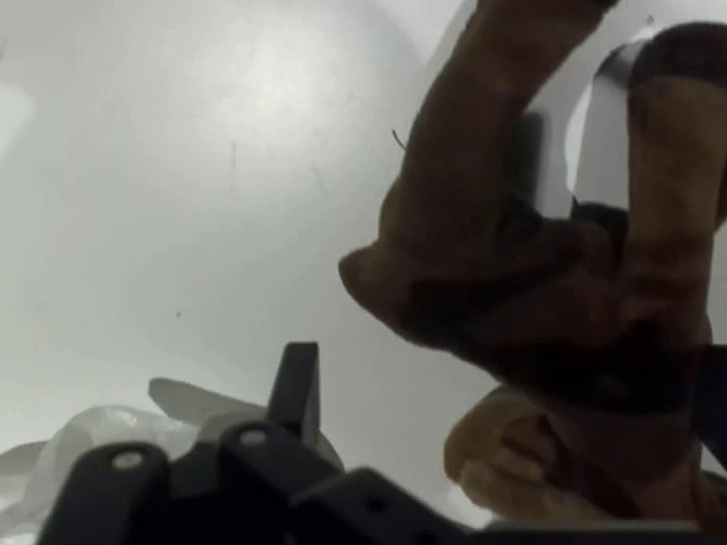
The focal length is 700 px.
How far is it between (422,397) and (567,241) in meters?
0.102

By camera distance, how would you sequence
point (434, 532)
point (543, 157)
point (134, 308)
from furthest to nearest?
point (134, 308) → point (543, 157) → point (434, 532)

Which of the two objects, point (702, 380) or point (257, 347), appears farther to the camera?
point (257, 347)

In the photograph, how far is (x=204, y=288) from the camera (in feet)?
0.899

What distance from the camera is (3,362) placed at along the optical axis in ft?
0.999

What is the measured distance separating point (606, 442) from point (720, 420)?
0.055 meters

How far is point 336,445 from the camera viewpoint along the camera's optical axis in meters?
0.281

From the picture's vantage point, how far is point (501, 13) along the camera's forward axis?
6.78 inches

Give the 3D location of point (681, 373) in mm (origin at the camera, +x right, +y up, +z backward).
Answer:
(84, -27, -185)

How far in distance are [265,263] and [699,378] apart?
0.159 meters

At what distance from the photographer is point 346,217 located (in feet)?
0.833

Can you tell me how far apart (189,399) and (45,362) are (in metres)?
0.065

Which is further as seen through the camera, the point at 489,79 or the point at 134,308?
the point at 134,308

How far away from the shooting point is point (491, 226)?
0.189 meters

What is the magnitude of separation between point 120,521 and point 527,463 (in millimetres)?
155

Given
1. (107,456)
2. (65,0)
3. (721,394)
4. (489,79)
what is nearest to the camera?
(107,456)

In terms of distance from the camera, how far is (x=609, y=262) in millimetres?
188

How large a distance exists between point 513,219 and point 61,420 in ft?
0.726

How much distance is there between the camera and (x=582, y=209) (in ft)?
0.758

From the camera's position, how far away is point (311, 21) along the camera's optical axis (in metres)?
0.237

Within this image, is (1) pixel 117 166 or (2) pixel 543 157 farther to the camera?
(1) pixel 117 166

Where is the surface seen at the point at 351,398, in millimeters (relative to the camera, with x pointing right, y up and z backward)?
(-5, -49, -274)

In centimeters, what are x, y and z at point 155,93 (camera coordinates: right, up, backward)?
(-7.5, 6.5, -25.6)
